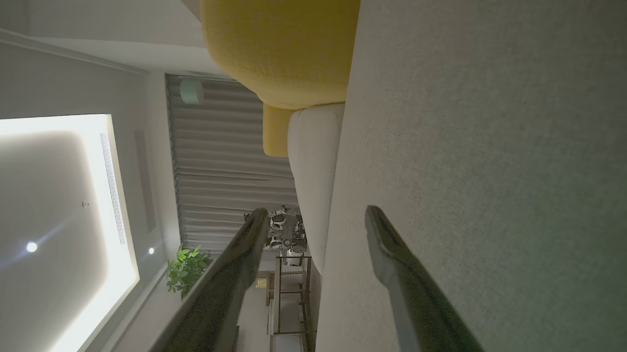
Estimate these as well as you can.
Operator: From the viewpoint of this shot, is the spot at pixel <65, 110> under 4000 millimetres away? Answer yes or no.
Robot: yes
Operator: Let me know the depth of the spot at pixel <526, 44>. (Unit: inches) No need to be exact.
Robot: 4 inches
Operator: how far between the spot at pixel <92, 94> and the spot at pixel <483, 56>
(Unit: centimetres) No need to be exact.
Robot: 340 centimetres
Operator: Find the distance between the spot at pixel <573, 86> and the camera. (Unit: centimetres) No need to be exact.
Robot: 9 centimetres
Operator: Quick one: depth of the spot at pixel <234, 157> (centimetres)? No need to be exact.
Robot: 383 centimetres
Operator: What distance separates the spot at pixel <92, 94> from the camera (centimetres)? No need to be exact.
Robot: 238 centimetres
